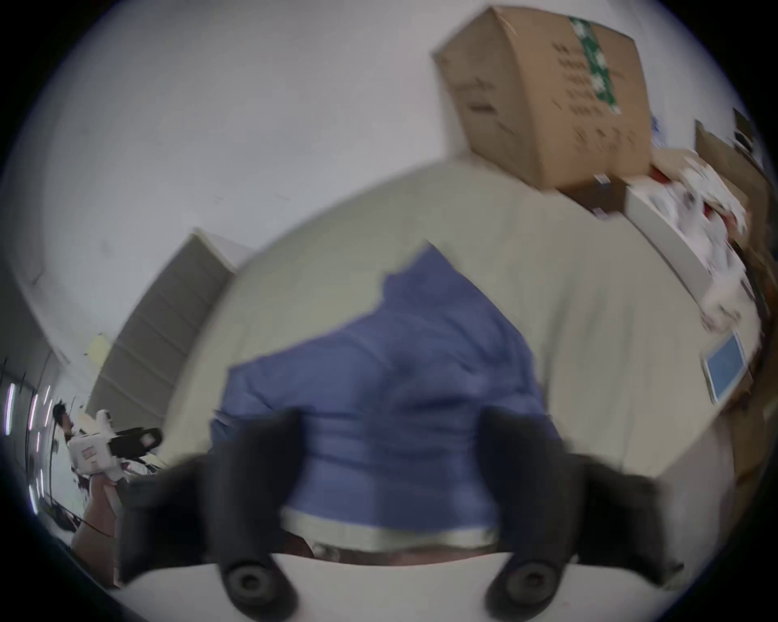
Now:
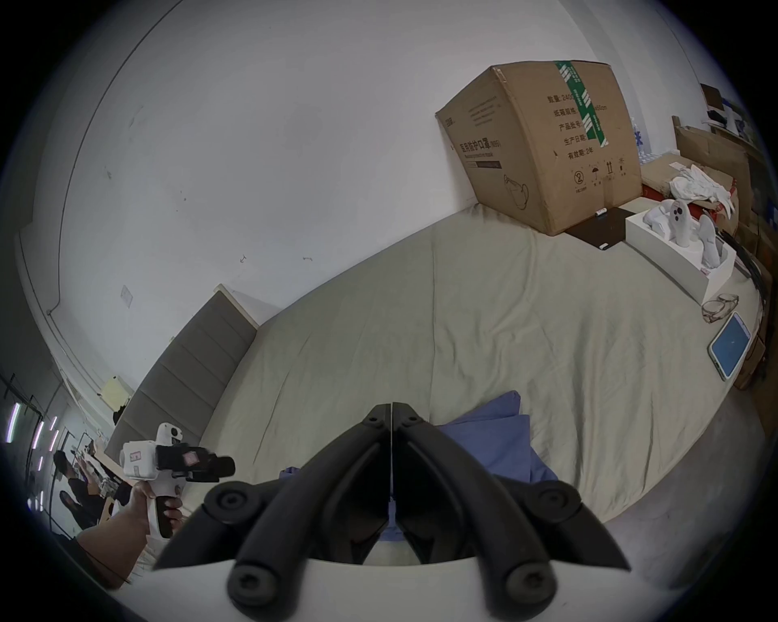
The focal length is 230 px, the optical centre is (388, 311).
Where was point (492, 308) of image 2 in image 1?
[463, 255]
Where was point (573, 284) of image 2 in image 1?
[557, 242]
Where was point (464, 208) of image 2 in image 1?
[453, 153]
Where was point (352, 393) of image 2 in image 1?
[308, 336]
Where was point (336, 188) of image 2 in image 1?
[316, 124]
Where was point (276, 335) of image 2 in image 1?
[248, 277]
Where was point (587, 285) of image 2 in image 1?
[573, 245]
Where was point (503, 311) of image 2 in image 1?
[474, 260]
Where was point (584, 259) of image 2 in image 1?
[573, 218]
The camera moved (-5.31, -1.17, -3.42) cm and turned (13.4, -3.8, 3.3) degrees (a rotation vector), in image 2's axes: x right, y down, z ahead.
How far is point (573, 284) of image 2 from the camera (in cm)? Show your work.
In image 1: (557, 242)
Lens distortion: too large to triangulate
Depth by eye ≈ 38.3 cm
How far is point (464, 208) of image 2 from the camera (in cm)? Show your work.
In image 1: (453, 153)
Lens distortion: too large to triangulate
Depth by eye ≈ 104.5 cm
